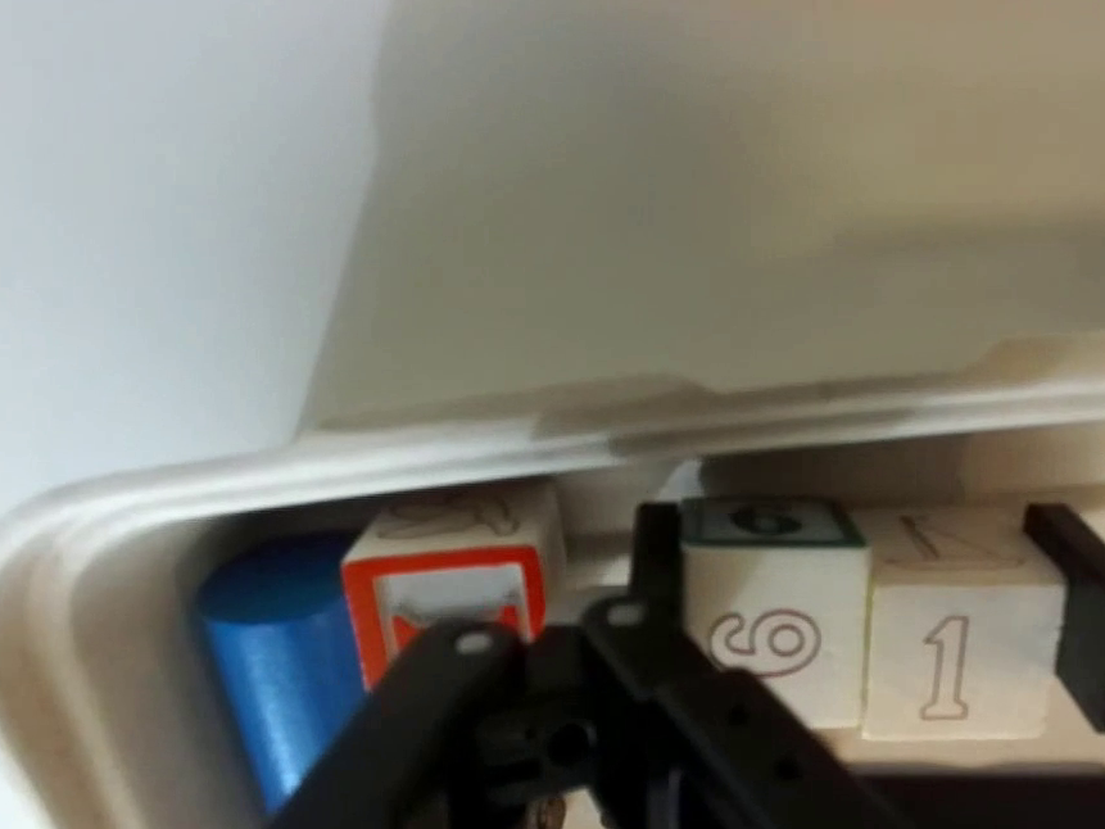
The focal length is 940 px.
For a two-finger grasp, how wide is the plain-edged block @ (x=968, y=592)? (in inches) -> 1.2 in
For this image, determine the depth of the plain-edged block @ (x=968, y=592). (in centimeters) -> 14.2 cm
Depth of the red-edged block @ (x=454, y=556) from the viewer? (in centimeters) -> 13.9 cm
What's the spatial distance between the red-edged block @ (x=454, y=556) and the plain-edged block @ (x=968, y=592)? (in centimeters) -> 7.7 cm
